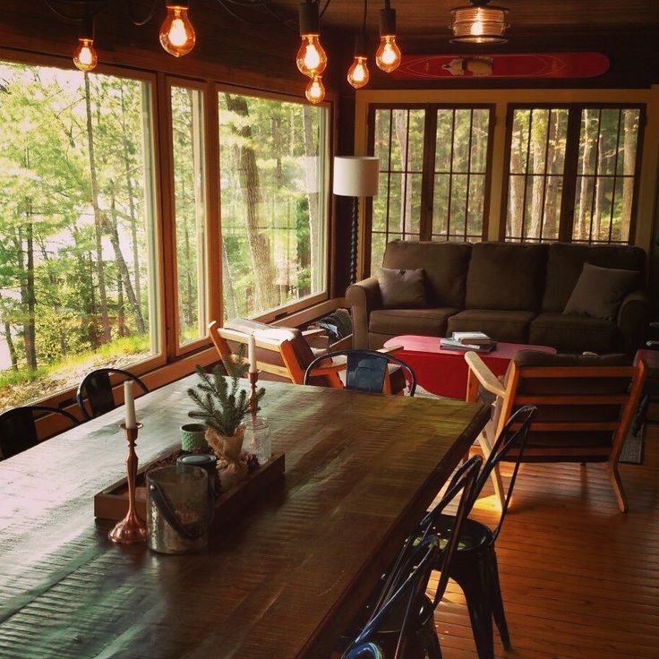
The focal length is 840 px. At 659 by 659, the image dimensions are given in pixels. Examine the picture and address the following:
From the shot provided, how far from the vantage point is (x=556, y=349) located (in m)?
6.70

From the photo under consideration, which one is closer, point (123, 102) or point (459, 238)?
point (123, 102)

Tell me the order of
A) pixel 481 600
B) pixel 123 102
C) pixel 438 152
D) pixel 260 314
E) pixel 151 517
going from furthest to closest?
pixel 438 152 → pixel 260 314 → pixel 123 102 → pixel 481 600 → pixel 151 517

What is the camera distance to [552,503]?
4.35 m

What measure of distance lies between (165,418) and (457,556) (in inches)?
45.5

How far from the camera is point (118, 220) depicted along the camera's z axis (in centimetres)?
501

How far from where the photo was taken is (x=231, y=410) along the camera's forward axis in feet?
7.55

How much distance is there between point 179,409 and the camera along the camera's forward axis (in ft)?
10.5

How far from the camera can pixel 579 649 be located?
10.0 feet

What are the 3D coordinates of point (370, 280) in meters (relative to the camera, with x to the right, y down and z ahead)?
(0.36, -0.43, 7.50)

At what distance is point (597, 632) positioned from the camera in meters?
3.16

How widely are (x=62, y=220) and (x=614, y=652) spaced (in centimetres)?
335

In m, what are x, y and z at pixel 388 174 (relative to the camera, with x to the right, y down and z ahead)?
(0.59, -1.57, 8.55)

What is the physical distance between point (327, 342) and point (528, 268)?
74.4 inches

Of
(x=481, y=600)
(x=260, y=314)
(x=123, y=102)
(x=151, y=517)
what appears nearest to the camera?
(x=151, y=517)

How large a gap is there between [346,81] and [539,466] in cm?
495

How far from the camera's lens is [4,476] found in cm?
248

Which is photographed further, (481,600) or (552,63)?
(552,63)

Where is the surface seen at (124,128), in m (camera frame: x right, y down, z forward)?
(-1.21, -1.19, 4.99)

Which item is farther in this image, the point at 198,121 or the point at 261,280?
the point at 261,280

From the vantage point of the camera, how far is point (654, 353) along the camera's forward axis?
596cm

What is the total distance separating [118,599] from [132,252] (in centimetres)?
362

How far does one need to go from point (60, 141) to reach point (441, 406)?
2545mm
